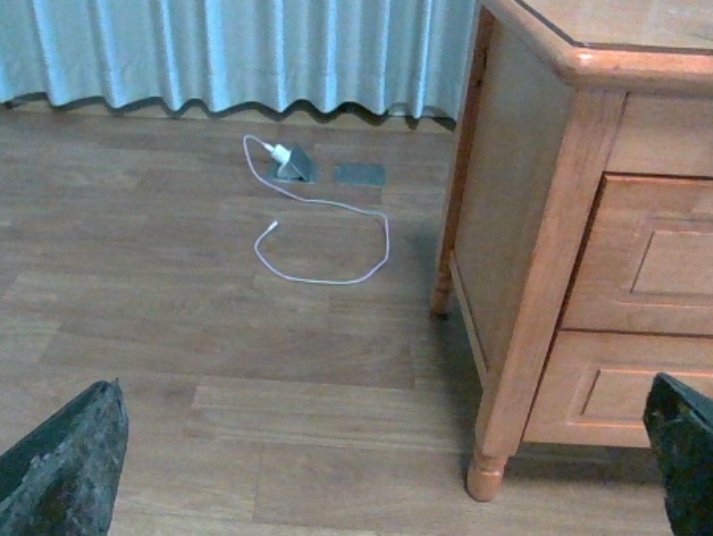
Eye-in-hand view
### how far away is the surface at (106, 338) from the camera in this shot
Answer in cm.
94.0 centimetres

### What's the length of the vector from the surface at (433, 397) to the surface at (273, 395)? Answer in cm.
22.2 centimetres

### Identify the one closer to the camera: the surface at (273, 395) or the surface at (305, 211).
The surface at (273, 395)

